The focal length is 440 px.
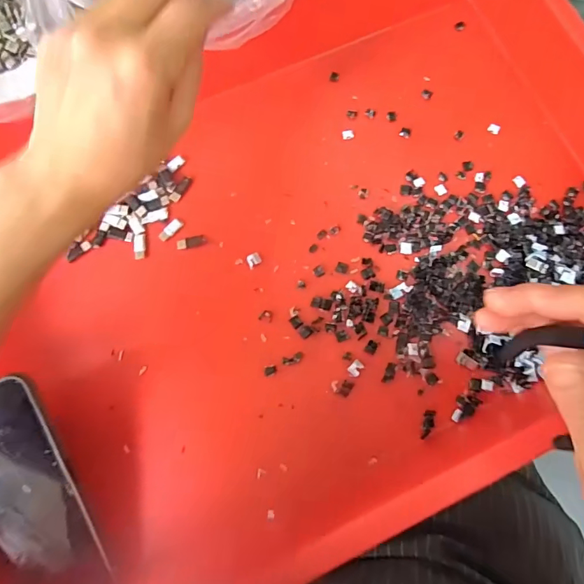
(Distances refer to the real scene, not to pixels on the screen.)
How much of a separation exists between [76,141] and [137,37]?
0.184ft

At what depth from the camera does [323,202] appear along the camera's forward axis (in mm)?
371

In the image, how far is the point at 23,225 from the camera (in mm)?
220

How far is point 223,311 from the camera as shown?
14.65 inches

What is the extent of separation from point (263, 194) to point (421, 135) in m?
0.147

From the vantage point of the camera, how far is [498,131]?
0.349 meters

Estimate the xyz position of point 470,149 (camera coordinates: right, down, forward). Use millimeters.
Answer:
(155, -124, 354)

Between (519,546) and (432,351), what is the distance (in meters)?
0.216

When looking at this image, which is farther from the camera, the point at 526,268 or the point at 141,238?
the point at 141,238

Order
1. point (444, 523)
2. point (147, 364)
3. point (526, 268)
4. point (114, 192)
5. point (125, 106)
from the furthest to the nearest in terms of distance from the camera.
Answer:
point (444, 523), point (147, 364), point (526, 268), point (114, 192), point (125, 106)

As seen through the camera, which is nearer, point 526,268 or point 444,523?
point 526,268

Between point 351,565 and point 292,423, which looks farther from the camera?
point 351,565

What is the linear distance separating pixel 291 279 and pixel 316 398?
3.68 inches

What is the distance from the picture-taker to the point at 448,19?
367mm

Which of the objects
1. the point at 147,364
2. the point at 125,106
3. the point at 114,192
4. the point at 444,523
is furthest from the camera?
the point at 444,523

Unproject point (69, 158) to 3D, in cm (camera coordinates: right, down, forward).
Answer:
(-10.3, -6.4, 21.7)

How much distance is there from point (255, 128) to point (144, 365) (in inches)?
8.54

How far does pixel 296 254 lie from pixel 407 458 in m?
0.173

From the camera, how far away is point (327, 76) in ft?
1.250

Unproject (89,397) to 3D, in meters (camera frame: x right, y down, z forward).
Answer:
(-0.149, 0.075, 0.377)

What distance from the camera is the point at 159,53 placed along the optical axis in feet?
0.640

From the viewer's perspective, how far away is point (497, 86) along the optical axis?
1.161ft

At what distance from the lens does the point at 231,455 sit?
35.5 centimetres
